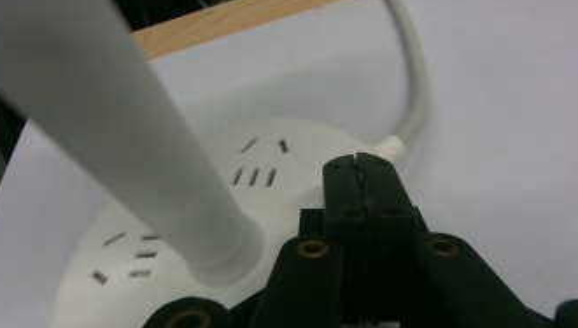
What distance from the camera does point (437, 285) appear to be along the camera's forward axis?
6.0 cm

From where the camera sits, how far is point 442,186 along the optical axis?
0.473 feet

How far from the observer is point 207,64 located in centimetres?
24.6

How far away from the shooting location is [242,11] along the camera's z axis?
0.316 m

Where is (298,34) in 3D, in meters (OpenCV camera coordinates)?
(0.007, -0.081, 0.241)

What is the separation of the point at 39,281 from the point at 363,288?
15.8 centimetres

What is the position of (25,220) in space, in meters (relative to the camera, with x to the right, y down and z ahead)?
(-0.132, 0.028, 0.201)

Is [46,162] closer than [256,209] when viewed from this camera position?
No

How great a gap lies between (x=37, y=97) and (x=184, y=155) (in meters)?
0.028

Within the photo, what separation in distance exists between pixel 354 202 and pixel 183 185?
3.8 cm

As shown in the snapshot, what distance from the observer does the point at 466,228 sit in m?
0.131

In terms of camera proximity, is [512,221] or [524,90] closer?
[512,221]

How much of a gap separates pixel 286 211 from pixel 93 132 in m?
0.063

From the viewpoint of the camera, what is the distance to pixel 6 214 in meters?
0.207

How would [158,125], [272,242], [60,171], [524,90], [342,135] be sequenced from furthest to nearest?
[60,171] → [524,90] → [342,135] → [272,242] → [158,125]

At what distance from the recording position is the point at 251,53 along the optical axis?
0.241 m

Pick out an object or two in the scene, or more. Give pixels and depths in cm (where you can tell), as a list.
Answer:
- thick stem [97, 97]: 6.6 cm
- white cable [415, 79]

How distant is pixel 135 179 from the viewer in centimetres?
7.9
